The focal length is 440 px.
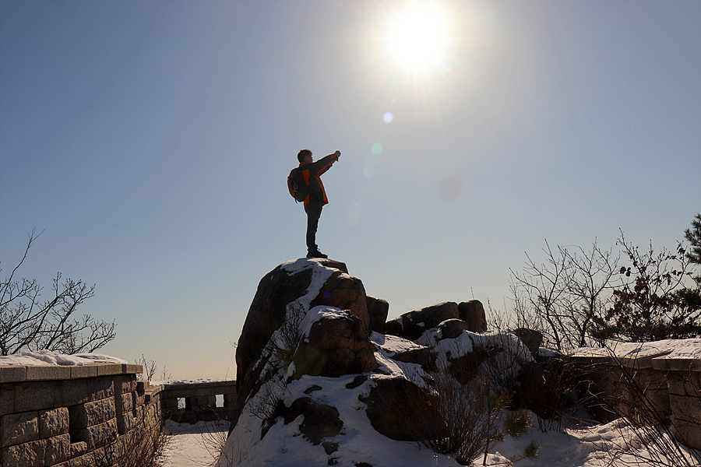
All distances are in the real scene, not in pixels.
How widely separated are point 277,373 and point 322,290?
6.06 feet

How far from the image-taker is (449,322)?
402 inches

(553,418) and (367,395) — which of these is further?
(553,418)

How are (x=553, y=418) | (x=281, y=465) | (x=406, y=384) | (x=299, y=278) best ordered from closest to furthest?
1. (x=281, y=465)
2. (x=406, y=384)
3. (x=553, y=418)
4. (x=299, y=278)

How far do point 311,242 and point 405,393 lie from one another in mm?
5292

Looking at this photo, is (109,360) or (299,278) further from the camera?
(299,278)

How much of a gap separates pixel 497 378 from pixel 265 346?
457cm

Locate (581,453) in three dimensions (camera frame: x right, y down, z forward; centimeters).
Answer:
(331, 316, 638)

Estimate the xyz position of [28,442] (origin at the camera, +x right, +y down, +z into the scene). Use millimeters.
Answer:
(-3470, 2253, 4789)

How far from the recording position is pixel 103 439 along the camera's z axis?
20.2ft

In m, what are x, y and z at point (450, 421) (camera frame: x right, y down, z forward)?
(1.22, 2.30, 5.43)

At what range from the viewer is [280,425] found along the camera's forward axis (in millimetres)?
5660

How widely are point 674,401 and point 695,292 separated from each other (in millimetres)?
8783

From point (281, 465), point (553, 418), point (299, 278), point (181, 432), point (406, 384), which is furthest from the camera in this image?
point (181, 432)

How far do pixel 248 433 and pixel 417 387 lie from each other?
8.25 ft

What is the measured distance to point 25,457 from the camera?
4.70 m

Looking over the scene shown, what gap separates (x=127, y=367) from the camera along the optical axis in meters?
7.16

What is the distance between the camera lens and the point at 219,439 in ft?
28.7

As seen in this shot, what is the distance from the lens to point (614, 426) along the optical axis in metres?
6.86

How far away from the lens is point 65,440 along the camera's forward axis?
17.5ft

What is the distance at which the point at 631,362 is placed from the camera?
6621 millimetres

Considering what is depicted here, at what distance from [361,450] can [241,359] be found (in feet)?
14.4

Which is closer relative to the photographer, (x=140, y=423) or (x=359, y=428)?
(x=359, y=428)
